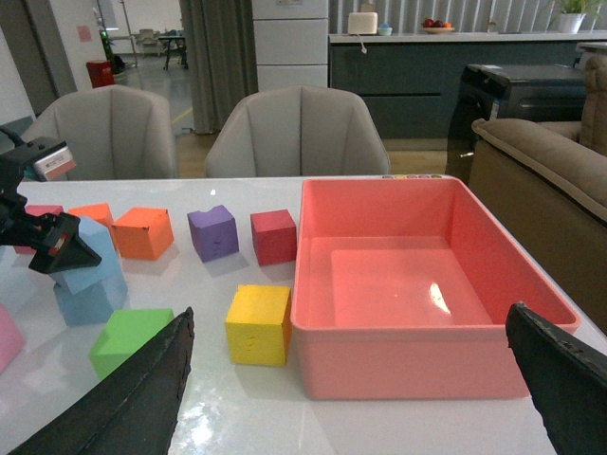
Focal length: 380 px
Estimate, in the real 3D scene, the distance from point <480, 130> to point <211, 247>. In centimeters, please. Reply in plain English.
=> Going straight from point <480, 130> to point <211, 247> covers 149.9 centimeters.
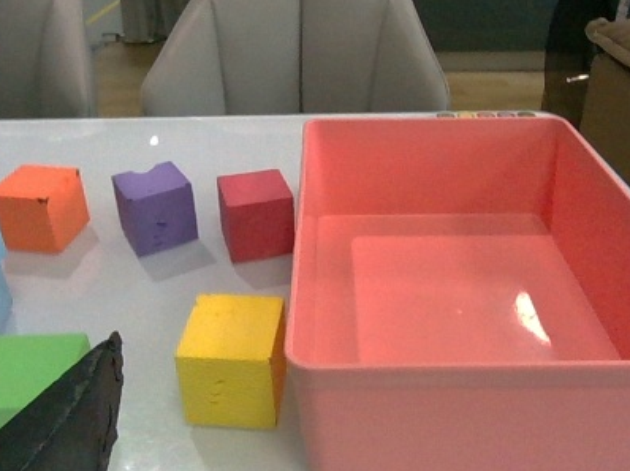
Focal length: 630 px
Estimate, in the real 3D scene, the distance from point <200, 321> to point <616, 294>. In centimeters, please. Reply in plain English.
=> Going straight from point <200, 321> to point <616, 294> covers 30.5 centimeters.
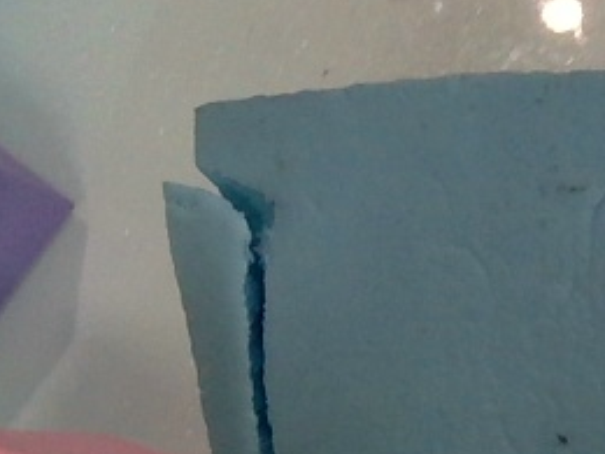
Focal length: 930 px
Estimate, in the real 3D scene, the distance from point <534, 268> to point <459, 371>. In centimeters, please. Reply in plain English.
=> Going straight from point <534, 268> to point <459, 371> covers 0.9 centimeters.
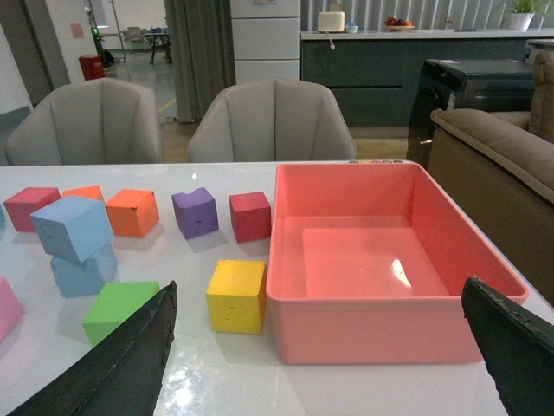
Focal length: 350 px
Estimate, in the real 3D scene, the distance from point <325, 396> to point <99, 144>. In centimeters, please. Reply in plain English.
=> Going straight from point <325, 396> to point <99, 144> covers 104.3 centimeters.
